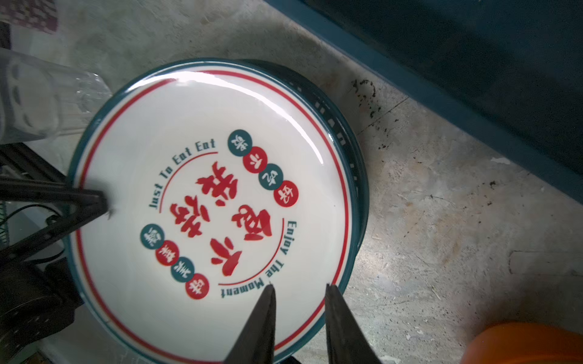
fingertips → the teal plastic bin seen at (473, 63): 0.173 m
